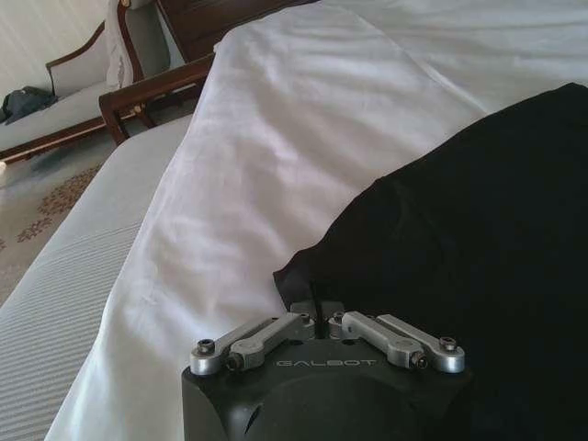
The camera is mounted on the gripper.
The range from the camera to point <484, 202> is 0.25 m.
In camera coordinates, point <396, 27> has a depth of 0.64 m.
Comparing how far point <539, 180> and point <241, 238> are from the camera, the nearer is point <539, 180>.
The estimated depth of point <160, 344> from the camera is 0.25 m.
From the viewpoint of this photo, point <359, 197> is 0.30 m away.
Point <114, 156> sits 1.19 m from the camera.
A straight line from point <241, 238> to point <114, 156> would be 1.06 m long.
